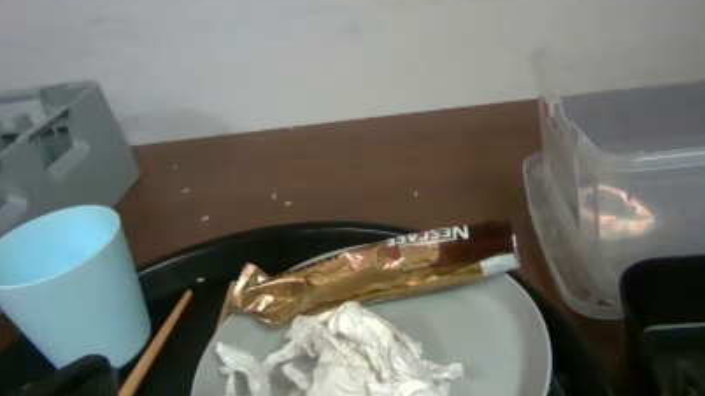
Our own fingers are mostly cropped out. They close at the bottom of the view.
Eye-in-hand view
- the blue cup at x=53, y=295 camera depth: 30 cm
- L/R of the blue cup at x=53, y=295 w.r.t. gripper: left
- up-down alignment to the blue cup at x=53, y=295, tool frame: down: 11 cm
